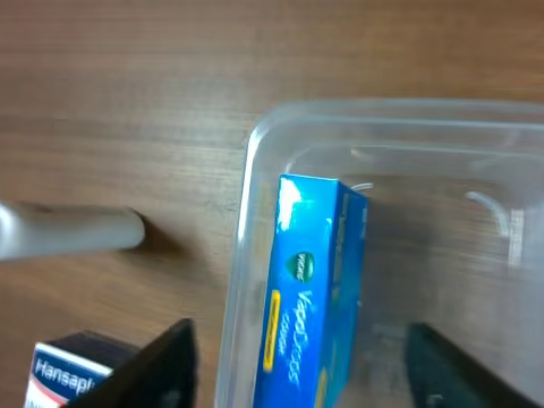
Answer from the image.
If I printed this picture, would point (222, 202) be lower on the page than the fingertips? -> No.
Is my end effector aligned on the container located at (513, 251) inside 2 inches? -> no
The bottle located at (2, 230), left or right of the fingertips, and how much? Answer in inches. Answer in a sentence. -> The left/right displacement of the bottle located at (2, 230) relative to the tool tip is 5.9 inches to the left.
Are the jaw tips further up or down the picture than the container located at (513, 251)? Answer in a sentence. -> In the picture, the jaw tips appear further down.
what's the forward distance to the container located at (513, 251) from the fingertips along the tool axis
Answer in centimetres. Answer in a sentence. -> Depth-wise, along the approach, the container located at (513, 251) lies in front of the fingers by 10.5 centimetres.
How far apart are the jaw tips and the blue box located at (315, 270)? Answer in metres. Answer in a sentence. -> From the fingertips, the distance to the blue box located at (315, 270) comes to 0.052 metres.
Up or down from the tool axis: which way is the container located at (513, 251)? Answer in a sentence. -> In the gripper's frame, pointing straight at the container located at (513, 251) requires the gripper to move down.
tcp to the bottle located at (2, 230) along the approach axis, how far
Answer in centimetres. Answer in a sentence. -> Along the gripper's pointing direction, the bottle located at (2, 230) lies ahead of the fingertips by 8.2 centimetres.
